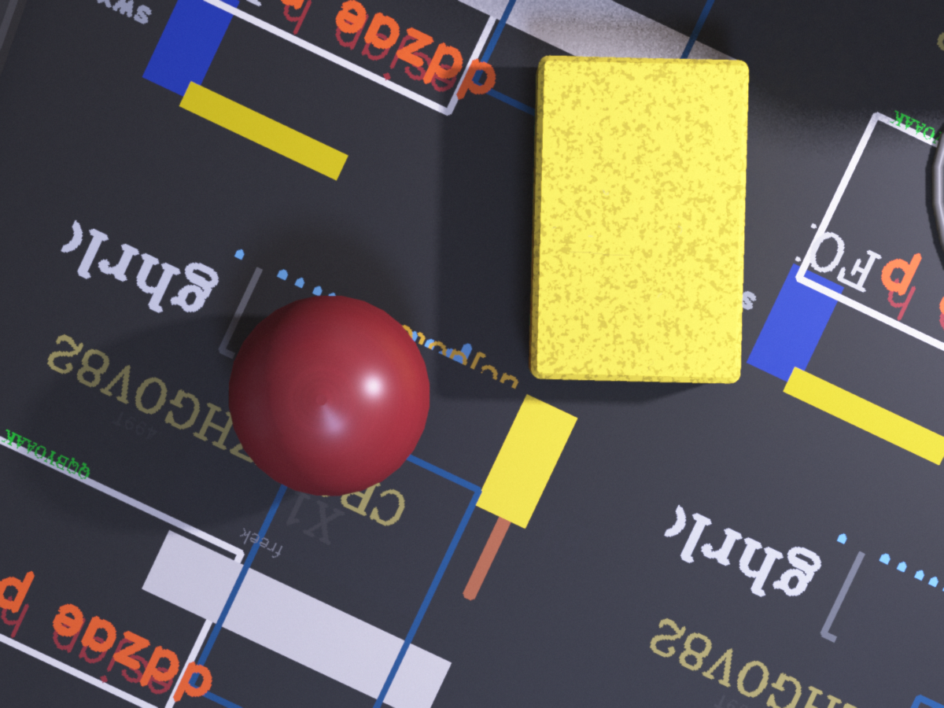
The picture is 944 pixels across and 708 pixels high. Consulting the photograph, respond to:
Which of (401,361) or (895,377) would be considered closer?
(401,361)

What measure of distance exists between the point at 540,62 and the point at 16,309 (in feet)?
0.665

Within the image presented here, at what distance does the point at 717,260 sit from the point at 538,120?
7.6 cm

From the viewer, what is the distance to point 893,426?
62.7 cm

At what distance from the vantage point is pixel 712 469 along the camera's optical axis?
0.628 m

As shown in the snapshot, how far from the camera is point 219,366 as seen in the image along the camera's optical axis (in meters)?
0.627

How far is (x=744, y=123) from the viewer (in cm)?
59.6

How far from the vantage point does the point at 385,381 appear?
567 mm

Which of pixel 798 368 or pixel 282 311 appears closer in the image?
pixel 282 311

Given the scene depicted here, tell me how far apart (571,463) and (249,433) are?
120mm

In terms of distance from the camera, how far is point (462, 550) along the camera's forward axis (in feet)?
2.061

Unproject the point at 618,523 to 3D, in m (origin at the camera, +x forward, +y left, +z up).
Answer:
(0.628, -0.052, -0.060)

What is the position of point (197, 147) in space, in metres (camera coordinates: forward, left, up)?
(0.625, 0.096, 0.072)

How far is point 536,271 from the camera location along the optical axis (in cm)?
59.7

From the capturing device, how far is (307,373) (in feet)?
1.841

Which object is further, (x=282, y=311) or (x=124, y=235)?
(x=124, y=235)

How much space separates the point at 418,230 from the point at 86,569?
167 millimetres
